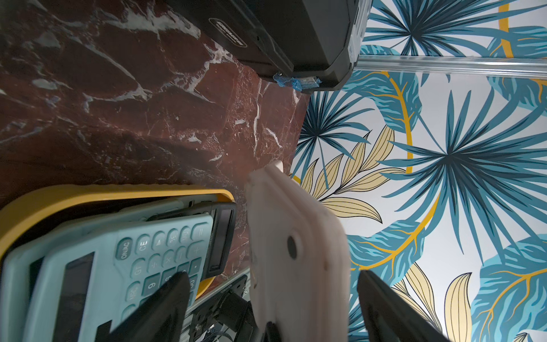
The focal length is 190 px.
Question: How far into the scene is the light blue calculator seen at (134, 266), counting from the camera?
[A] 1.9 inches [B] 6.6 inches [C] 3.5 inches
Answer: B

Question: Please tell me the depth of pixel (97, 72) as seen from the camera.
[A] 10.2 inches [B] 14.5 inches [C] 7.1 inches [D] 20.7 inches
Answer: C

Question: Say how far the black calculator seen at (222, 236) is from the tray seen at (89, 192).
[A] 7.6 inches [B] 14.3 inches
Answer: A

Question: What's the distance between the light blue calculator seen at (134, 266) and pixel (195, 146)?
[A] 4.3 inches [B] 7.0 inches
Answer: B

Question: Which is farther away in this picture, the black calculator seen at (222, 236) or the tray seen at (89, 192)?
[A] the black calculator [B] the tray
Answer: A

Question: In three-dimensional space, how far apart are the closed black toolbox seen at (281, 29) and pixel (117, 92)?
[A] 31.1 inches [B] 14.9 inches [C] 65.0 inches [D] 7.1 inches
Answer: D

